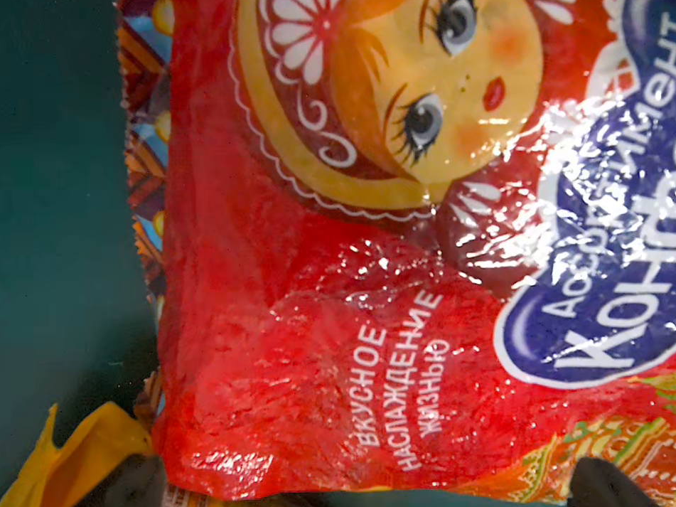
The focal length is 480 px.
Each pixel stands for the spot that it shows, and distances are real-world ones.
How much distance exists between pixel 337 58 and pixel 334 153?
2.0cm

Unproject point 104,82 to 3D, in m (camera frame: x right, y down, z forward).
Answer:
(-0.073, -0.050, 0.151)

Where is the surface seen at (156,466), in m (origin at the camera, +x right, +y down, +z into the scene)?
(-0.037, 0.041, 0.105)

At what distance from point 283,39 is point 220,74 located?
0.02m

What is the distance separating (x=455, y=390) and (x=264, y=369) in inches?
2.16

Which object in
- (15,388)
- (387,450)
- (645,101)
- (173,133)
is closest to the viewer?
(645,101)

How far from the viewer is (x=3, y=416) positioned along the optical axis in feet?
0.67

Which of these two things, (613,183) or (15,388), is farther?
(15,388)

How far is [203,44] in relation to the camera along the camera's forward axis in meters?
0.11

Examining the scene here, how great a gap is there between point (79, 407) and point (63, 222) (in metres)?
0.07

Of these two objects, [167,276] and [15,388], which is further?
[15,388]

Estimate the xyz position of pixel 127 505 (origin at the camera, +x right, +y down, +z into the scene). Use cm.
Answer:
(-3.7, 4.1, 9.0)

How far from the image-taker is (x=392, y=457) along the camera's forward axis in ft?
0.51

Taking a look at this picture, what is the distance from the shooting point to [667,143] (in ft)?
0.35

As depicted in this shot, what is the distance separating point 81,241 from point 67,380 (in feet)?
0.19

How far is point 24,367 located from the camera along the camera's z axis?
0.19m

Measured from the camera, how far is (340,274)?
0.396ft

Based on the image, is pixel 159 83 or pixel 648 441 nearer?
pixel 159 83

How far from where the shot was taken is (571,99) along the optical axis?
4.02 inches

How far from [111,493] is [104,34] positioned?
120 millimetres

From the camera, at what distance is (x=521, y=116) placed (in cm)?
10.3

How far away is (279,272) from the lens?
123mm

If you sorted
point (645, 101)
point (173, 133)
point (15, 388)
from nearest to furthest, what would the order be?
point (645, 101), point (173, 133), point (15, 388)
